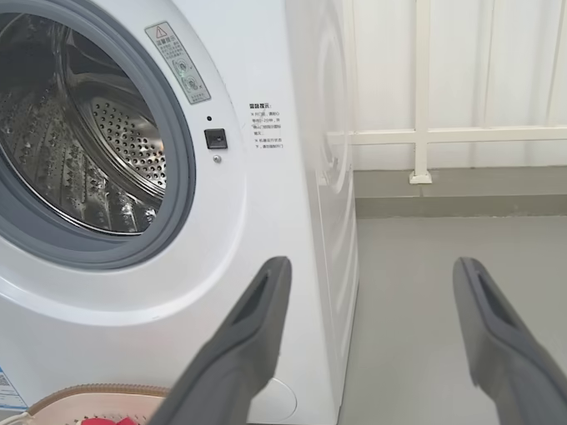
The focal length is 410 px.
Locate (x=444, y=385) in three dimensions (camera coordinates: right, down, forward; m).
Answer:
(0.271, 0.295, 0.648)

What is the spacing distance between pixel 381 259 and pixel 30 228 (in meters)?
0.757

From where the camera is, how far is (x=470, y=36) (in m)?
1.175

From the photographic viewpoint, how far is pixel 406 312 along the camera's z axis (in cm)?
84.1

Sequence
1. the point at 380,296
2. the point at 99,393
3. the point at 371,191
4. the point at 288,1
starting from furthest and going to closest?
1. the point at 371,191
2. the point at 380,296
3. the point at 99,393
4. the point at 288,1

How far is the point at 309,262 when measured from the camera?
47.9 centimetres

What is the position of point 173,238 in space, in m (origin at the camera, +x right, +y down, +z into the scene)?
(-0.133, 0.033, 0.534)

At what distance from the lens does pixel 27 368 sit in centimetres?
67.8

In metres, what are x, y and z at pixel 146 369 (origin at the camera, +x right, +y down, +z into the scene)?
(-0.194, 0.226, 0.617)

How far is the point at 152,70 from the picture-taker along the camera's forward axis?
448 mm

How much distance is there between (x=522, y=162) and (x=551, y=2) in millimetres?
487

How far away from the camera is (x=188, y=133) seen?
1.541 ft

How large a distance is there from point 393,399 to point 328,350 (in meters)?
0.194

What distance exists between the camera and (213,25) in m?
0.398

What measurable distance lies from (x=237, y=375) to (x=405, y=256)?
1.045m

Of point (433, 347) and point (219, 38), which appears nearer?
point (219, 38)

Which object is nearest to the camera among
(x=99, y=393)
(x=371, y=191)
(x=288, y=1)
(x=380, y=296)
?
(x=288, y=1)

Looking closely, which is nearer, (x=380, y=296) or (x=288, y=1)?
(x=288, y=1)

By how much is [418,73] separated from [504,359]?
49.69 inches

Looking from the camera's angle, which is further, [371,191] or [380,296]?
[371,191]

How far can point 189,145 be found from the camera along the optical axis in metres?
0.475

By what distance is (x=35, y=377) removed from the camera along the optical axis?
2.243 ft

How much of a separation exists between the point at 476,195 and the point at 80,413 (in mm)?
1088
